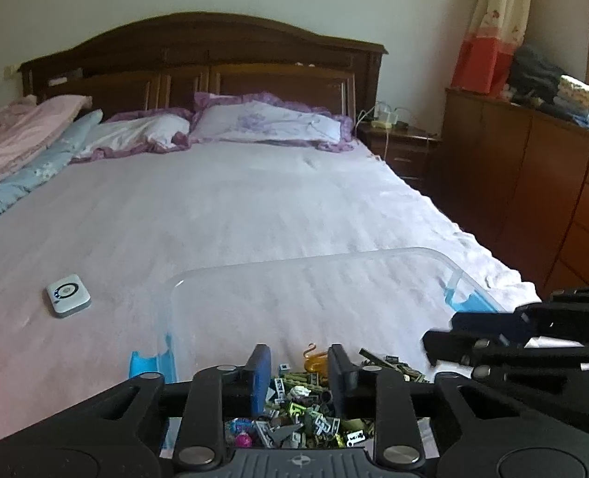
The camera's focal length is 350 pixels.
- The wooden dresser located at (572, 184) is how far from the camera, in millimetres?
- approximately 1046 millimetres
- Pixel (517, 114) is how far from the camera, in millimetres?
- approximately 1330 millimetres
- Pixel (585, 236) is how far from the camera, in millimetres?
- approximately 985 millimetres
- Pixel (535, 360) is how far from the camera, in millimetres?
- approximately 105 millimetres
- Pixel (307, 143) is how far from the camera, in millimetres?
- approximately 1455 millimetres
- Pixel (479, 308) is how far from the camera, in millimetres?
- approximately 298 millimetres
